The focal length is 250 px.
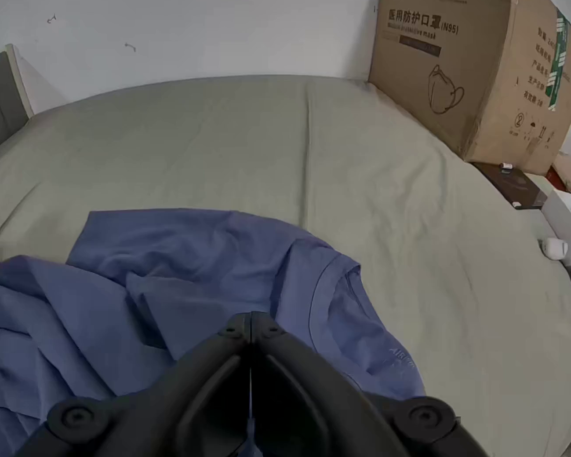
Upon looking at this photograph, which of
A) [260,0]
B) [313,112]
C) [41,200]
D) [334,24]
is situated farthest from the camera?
[334,24]

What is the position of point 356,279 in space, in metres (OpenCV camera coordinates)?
(0.071, 0.051, 0.241)

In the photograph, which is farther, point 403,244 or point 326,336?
point 403,244

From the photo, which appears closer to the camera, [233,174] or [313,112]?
[233,174]

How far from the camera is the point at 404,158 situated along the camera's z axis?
0.43 m

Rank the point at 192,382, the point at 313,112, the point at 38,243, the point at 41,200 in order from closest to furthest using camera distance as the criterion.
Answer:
the point at 192,382 < the point at 38,243 < the point at 41,200 < the point at 313,112

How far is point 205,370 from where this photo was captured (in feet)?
0.22

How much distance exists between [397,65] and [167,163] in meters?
0.78

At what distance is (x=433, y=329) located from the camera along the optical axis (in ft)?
0.70

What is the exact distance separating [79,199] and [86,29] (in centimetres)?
82.5

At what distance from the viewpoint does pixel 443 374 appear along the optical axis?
18.3 cm

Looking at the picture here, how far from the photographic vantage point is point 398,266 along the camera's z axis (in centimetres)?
26.5

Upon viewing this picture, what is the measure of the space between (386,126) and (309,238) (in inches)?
16.65

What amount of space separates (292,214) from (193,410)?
263 mm

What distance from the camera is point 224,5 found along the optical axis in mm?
602

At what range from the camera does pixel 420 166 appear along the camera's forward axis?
16.55 inches

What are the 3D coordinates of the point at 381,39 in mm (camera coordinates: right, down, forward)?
(383, -676, 707)

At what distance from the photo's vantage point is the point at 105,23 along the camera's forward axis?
1.704 ft

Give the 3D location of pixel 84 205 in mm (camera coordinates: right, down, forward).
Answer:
(-293, -31, 285)

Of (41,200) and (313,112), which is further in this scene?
(313,112)

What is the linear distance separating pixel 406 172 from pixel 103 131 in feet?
2.14

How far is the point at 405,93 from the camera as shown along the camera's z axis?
66.5 cm

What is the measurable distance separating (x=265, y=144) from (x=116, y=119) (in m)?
0.42
